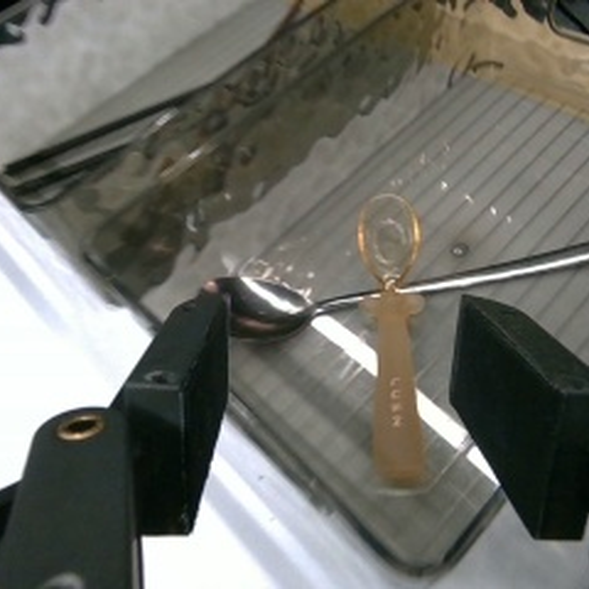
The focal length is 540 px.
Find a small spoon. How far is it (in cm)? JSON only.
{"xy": [273, 312], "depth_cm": 24.0}
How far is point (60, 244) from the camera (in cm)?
22.5
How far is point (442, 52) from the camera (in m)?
0.29
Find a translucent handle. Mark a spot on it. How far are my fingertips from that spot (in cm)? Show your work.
Where the fingertips would meet: at (331, 325), depth ≈ 11.2 cm
Translucent handle: at (398, 460), depth ≈ 19.5 cm
Ahead = object depth - fingertip depth = 19.5 - 11.2 = 8.3 cm
Right of the fingertips ≈ 3.1 cm
Down from the fingertips ≈ 5.4 cm
Straight-line distance = √(ahead² + right² + down²) = √(8.3² + 3.1² + 5.4²) = 10.4 cm
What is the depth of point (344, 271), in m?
0.26
